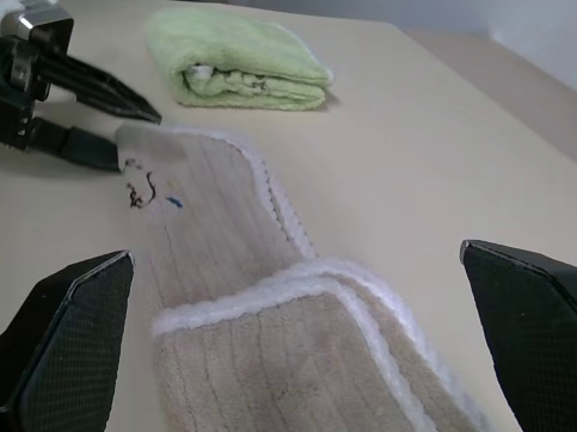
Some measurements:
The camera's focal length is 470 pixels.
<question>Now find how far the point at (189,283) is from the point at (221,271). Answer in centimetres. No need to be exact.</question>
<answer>2 centimetres</answer>
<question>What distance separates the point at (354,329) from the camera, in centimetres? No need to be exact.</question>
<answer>25 centimetres</answer>
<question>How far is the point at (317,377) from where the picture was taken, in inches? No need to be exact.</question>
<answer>9 inches</answer>
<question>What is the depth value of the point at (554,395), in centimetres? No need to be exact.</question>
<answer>7 centimetres</answer>
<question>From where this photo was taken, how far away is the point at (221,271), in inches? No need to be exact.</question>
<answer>10 inches</answer>
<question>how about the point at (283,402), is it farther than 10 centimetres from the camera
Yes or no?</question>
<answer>yes</answer>
